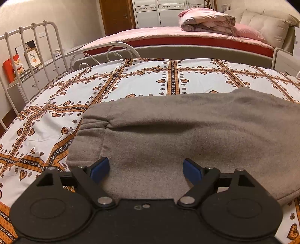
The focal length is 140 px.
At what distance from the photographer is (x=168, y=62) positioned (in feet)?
1.59

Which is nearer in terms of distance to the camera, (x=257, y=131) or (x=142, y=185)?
(x=142, y=185)

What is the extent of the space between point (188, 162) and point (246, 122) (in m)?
0.16

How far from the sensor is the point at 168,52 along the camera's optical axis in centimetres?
96.1

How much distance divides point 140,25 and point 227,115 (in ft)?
12.81

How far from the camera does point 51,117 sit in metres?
0.30

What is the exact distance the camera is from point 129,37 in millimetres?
1018

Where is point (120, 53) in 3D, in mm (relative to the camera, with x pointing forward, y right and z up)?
(640, -136, 379)

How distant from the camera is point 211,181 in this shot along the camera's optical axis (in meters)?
0.08

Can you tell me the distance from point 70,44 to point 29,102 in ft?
8.87

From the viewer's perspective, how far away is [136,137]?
0.567ft

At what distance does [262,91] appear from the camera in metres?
0.30

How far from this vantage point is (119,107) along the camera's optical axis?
209 millimetres

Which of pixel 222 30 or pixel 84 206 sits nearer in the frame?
pixel 84 206

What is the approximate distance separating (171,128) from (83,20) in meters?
3.92

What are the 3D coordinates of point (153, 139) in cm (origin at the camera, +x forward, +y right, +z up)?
(17.2, 0.8, -1.5)
